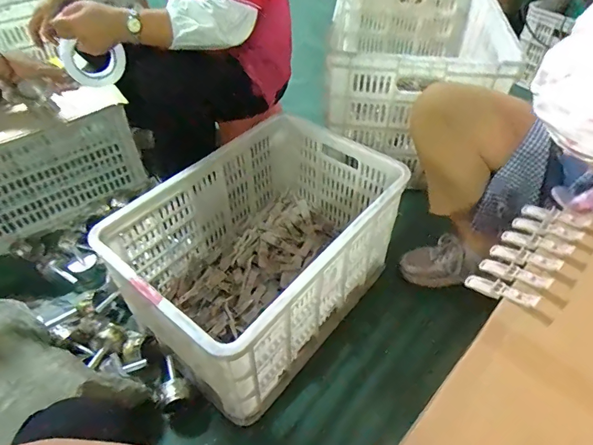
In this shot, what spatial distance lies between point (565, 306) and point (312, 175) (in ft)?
2.112

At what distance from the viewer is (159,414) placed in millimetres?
779

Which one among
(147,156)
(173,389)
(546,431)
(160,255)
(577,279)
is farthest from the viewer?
(147,156)

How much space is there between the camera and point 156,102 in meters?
1.073

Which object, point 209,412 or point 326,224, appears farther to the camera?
point 326,224

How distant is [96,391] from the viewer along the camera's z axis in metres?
0.723

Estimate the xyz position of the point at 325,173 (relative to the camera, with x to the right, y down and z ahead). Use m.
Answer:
(0.075, -0.125, 1.056)

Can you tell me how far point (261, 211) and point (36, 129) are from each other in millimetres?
622

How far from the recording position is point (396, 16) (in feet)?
5.097

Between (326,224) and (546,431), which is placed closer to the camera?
(546,431)

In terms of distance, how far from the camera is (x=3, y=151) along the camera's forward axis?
1.025 meters

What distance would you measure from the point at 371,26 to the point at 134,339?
1.386 metres

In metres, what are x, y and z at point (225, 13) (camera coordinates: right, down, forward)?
(-0.148, -0.436, 0.855)

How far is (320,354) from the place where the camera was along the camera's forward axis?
838 mm

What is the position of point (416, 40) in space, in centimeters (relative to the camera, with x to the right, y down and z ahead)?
(46.9, -71.1, 160.4)

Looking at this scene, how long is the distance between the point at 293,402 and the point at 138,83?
821 millimetres

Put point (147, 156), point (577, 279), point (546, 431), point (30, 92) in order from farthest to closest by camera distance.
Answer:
1. point (147, 156)
2. point (30, 92)
3. point (577, 279)
4. point (546, 431)

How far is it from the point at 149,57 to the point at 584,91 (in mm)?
839

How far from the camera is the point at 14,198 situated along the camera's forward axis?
45.32 inches

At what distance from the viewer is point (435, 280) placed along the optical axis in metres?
0.989

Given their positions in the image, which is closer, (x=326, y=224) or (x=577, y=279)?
(x=577, y=279)

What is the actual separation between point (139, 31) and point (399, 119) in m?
0.669

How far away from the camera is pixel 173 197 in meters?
0.832
